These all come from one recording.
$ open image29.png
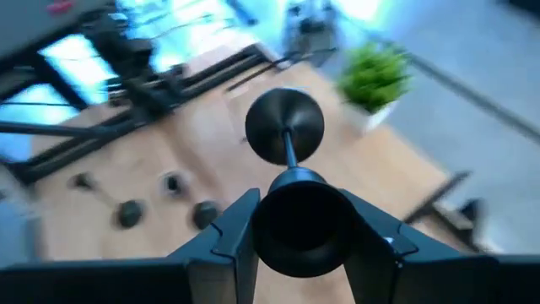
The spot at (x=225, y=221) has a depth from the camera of 7.5 centimeters.
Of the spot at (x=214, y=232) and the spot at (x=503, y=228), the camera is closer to the spot at (x=214, y=232).
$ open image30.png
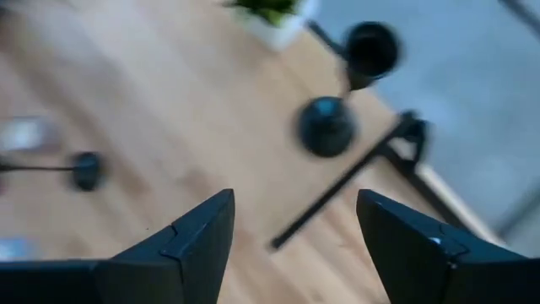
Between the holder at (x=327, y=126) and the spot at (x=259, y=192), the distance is 10.5 centimeters.
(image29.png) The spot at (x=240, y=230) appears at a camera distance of 7.0 centimeters.
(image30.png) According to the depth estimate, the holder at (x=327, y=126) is 29.9 centimeters from the camera.
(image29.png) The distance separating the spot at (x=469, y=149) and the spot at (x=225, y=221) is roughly 182.4 centimeters.
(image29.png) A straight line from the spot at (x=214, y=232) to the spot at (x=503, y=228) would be 165.6 centimeters long.
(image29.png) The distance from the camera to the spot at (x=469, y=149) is 152.4 centimeters.
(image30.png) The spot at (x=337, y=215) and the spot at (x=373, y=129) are 19.1 centimeters apart.
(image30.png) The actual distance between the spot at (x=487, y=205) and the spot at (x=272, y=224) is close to 131.5 centimeters.
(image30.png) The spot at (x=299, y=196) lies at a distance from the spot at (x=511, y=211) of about 137.0 centimeters.
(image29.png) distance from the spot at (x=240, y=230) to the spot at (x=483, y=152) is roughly 184.9 centimeters
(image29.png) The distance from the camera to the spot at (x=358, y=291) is 8.2 centimeters.
